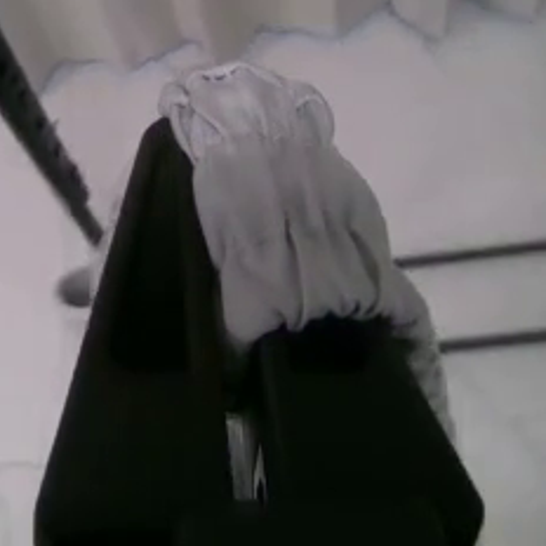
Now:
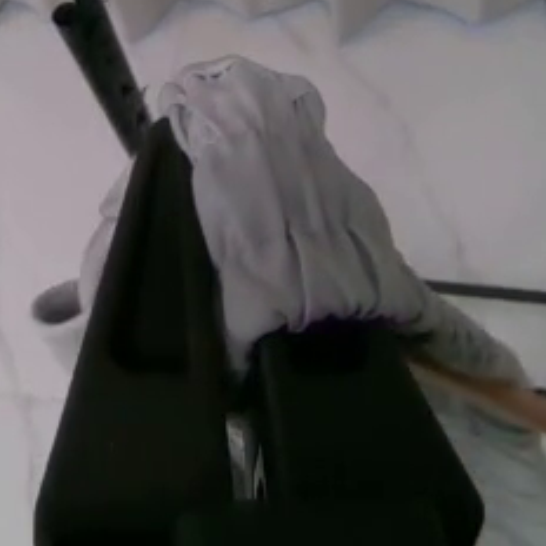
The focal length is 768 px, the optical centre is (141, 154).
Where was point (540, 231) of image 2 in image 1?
[427, 202]
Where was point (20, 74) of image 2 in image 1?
out of view
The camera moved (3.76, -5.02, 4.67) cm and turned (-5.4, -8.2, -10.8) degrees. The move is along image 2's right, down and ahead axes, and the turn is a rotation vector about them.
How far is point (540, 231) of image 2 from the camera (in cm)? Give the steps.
Match in image 1: (427, 202)
Lens distortion: small
With the camera's turn undone = (427, 202) rotated by (5.4, 8.2, 10.8) degrees = (549, 197)
Parallax in y = 197 - 231 = -34 px
Pixels from centre = 197 - 154 = 43 px
Depth = (focal length * move down - pixels from centre * move ahead) / parallax = (768 * (-5.02) - 43 * 4.67) / (-34) = (-3855.36 - 200.81) / (-34) = -4056.17 / (-34) = 119.3 cm
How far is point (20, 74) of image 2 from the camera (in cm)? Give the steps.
Match in image 1: out of view, so can't triangulate
Depth by eye ~ 157.4 cm
